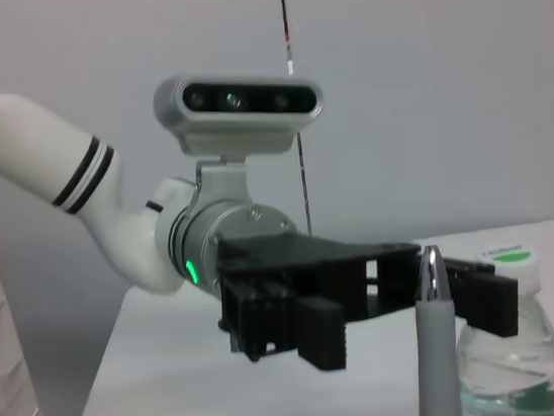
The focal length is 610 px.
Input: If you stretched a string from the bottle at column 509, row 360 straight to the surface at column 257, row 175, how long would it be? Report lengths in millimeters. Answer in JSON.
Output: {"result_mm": 521}
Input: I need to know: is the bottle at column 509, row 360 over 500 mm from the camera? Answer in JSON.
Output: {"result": false}
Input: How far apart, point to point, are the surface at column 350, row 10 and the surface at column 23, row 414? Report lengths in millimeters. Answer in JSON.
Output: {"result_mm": 1385}
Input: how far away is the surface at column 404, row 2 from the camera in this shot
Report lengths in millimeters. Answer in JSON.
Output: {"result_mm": 738}
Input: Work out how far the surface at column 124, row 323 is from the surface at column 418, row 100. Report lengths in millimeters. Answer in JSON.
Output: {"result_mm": 446}
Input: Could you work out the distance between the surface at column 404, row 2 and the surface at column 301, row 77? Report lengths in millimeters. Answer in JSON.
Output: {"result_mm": 151}
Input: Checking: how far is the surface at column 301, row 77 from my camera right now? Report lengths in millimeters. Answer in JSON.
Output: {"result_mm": 770}
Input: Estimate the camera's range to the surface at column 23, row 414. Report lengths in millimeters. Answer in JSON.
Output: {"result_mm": 1616}
